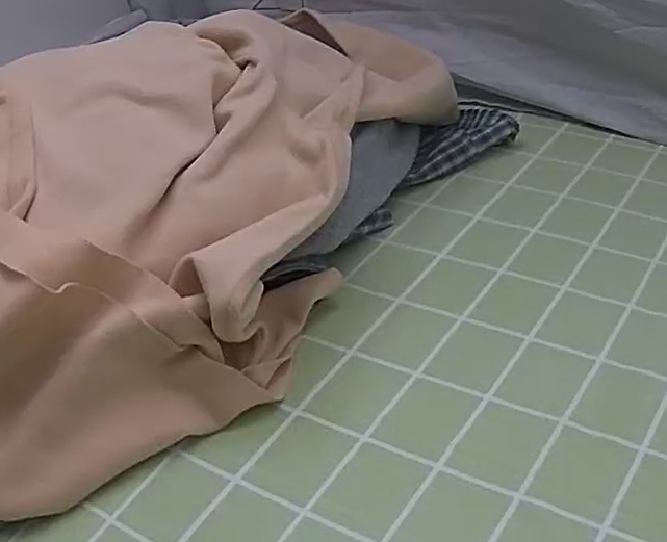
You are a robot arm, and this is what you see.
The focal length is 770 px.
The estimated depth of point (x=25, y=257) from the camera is 0.32m.
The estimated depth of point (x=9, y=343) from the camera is 0.32m.
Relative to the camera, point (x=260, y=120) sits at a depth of 0.41m.
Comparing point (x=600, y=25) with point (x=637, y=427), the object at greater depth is point (x=600, y=25).
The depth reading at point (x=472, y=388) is 0.35m.
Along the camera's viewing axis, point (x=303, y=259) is 0.42m out.
